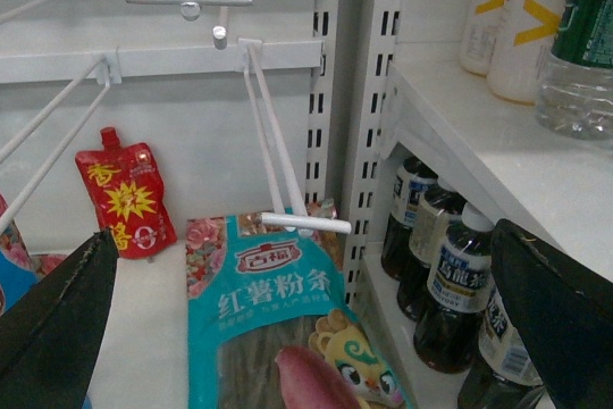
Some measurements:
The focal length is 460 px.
Measure the gap from the fingertips to the teal noodle packet at (260, 295).
[1] 407 mm [2] 215 mm
1
